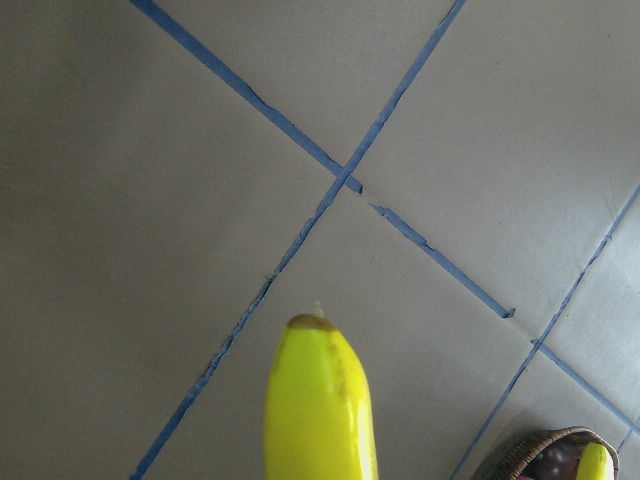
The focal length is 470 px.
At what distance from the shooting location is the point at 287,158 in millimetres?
379

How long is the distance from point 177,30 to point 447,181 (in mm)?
282

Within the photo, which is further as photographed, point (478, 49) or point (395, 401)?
point (395, 401)

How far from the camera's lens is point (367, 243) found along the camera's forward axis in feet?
1.444

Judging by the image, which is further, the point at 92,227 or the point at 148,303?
the point at 148,303

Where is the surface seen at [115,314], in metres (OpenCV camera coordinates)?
(-0.154, 0.054, 0.349)

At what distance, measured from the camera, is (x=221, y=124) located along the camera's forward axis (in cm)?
34.7

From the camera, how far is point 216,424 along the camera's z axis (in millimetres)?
418

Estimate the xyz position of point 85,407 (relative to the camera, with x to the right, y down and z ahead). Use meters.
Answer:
(-0.181, 0.127, 0.357)

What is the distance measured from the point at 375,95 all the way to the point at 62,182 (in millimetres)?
253

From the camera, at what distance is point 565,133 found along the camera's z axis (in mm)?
527

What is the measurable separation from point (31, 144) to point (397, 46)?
290mm

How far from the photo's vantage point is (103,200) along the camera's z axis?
0.323m

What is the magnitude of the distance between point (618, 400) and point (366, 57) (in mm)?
732

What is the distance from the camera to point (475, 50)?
437 millimetres

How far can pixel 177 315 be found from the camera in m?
0.372

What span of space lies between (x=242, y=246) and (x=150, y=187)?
0.086 metres

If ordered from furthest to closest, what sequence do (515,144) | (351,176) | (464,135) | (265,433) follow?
(515,144), (464,135), (351,176), (265,433)

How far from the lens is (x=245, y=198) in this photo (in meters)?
0.372

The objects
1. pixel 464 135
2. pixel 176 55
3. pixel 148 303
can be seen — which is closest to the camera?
pixel 176 55

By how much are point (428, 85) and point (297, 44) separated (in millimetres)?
134

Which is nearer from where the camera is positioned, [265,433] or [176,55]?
[265,433]

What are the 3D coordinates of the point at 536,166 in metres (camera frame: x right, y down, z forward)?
(0.242, -0.085, 0.520)
